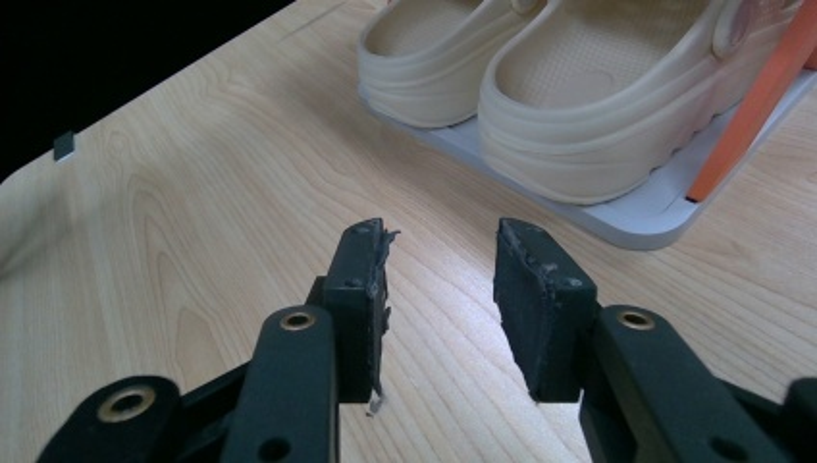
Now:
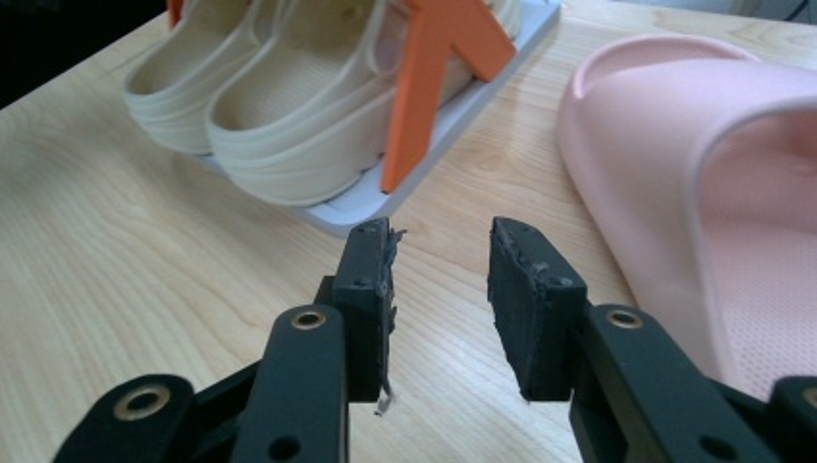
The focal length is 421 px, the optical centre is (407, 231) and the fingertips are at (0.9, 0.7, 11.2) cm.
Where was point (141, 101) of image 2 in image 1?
[383, 62]
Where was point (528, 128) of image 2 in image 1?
out of view
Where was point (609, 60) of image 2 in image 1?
out of view
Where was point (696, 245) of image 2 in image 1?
out of view
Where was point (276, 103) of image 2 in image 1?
[546, 78]
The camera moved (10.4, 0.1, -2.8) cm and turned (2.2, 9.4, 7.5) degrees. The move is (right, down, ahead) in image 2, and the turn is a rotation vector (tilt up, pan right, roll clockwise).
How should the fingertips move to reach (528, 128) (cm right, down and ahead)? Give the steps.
Same point in image 1: out of view, so can't triangulate
Depth ~ 25.7 cm
Right of the camera = (x - centre x) * depth / focal length = (528 - 407) * 25.7 / 421 = 7.4 cm
Down from the camera = (y - centre y) * depth / focal length = (128 - 231) * 25.7 / 421 = -6.3 cm
Offset = (right, down, depth) - fingertips = (7.4, -6.3, 25.7) - (0.9, 0.7, 11.2) = (6.5, -7.0, 14.5) cm
Between the fingers? no
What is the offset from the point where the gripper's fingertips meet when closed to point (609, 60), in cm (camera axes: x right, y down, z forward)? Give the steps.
Same point in image 1: out of view, so can't triangulate
Depth ~ 22.0 cm
Right of the camera ~ 10.7 cm
Down from the camera ~ -9.0 cm
Offset = (right, down, depth) - fingertips = (10.7, -9.0, 22.0) - (0.9, 0.7, 11.2) = (9.8, -9.7, 10.8) cm
Between the fingers? no
